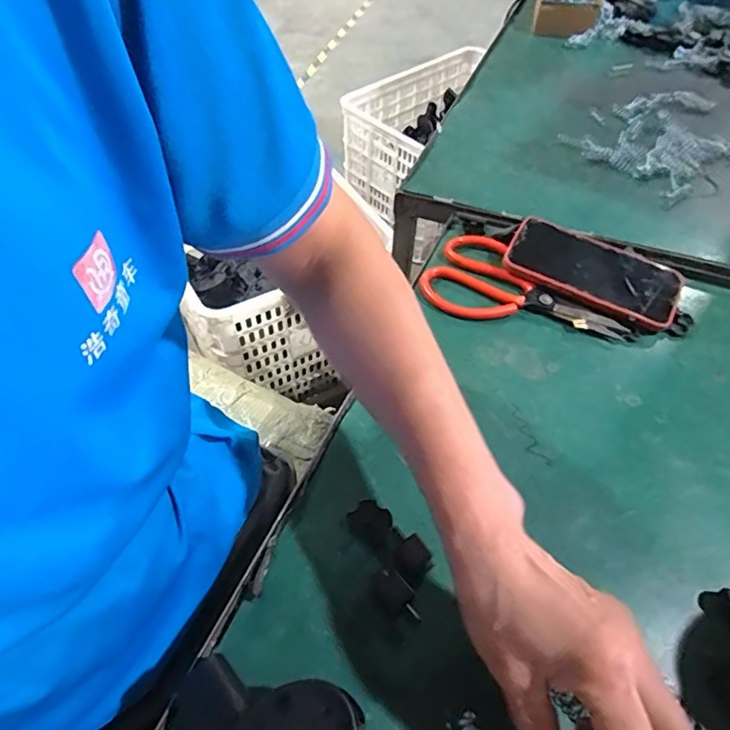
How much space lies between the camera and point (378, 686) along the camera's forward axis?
30.5 cm

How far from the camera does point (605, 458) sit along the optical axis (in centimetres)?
40.9

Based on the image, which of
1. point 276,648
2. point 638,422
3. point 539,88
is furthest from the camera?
point 539,88

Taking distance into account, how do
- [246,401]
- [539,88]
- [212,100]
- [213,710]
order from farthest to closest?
[539,88] > [246,401] > [213,710] > [212,100]

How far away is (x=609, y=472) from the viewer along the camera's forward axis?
400mm

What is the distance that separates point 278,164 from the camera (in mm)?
253

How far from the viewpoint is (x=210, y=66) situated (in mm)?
213

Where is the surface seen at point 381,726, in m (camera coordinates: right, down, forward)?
(0.009, 0.213, 0.291)

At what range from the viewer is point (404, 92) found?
1.693 meters

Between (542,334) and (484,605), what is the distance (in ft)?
0.989

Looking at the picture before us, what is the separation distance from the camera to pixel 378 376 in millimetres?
309

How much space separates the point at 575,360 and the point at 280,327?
0.623 metres

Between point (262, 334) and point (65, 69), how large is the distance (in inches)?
31.47

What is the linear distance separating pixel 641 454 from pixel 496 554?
8.59 inches

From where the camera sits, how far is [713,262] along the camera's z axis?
0.546 m

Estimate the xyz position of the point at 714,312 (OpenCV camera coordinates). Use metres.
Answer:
(0.332, -0.049, 0.507)

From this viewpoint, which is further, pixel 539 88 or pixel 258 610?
pixel 539 88

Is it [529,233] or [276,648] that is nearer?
[276,648]

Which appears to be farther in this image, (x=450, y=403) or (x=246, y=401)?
(x=246, y=401)

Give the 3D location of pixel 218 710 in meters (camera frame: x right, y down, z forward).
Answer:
(-0.082, 0.193, 0.271)

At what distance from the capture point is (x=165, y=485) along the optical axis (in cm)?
33.2

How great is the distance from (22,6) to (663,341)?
1.675 ft

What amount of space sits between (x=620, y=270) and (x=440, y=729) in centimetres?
42.6
